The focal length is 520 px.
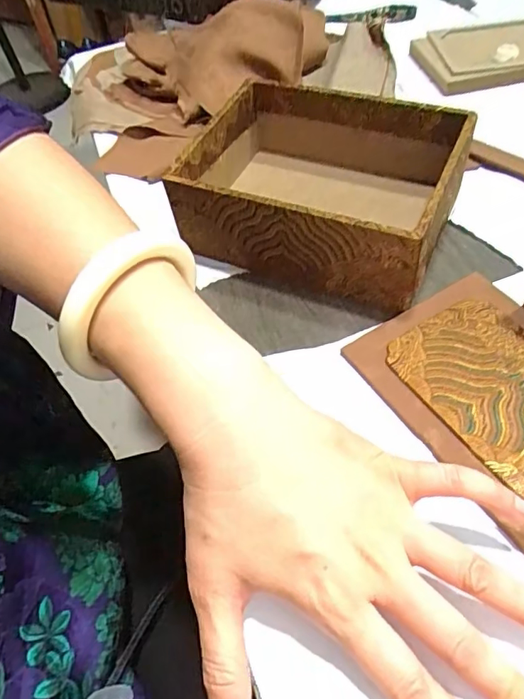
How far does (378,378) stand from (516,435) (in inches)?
3.17

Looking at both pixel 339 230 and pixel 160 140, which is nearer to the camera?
pixel 339 230

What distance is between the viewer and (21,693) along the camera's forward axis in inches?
10.40

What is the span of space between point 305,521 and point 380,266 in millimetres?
172

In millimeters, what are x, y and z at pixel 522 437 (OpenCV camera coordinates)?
(140, 48, 279)

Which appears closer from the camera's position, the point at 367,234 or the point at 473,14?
the point at 367,234

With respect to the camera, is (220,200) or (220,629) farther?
(220,200)

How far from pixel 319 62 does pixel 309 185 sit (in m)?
0.200

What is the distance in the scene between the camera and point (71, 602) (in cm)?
31.6

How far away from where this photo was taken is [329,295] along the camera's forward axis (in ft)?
1.169

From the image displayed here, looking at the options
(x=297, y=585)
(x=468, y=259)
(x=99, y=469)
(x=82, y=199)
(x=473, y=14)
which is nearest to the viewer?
(x=297, y=585)

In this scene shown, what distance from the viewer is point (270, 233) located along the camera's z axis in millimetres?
341

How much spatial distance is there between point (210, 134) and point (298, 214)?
0.112m

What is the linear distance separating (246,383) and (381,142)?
0.271m

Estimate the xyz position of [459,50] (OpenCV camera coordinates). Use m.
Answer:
(0.210, -0.319, 0.552)

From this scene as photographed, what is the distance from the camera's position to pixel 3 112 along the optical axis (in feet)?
0.821

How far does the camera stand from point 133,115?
513 mm

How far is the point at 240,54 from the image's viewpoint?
49.1 cm

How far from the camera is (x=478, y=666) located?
201 millimetres

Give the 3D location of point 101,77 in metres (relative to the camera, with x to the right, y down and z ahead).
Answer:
(-0.170, -0.289, 0.550)

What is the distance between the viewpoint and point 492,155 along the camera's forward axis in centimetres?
40.5

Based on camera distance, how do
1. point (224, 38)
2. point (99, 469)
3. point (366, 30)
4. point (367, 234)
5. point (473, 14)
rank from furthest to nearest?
point (473, 14)
point (366, 30)
point (224, 38)
point (99, 469)
point (367, 234)

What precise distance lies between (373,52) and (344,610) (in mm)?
563
